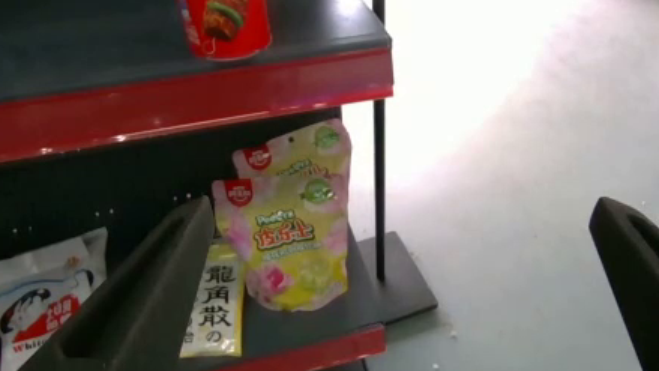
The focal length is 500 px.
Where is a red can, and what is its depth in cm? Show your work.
Pixel: (221, 5)
Opposite edges: (184, 10), (265, 9)
Size in pixels = sqrt((265 - 184)^2 + (10 - 9)^2) = 81 px
Physical size: about 5.9 cm
Depth = focal length * physical size / size in pixels = 500 * 5.9 / 81 = 36.4 cm
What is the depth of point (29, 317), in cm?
66.2
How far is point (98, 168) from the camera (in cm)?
74.0
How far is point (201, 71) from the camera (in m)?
0.369
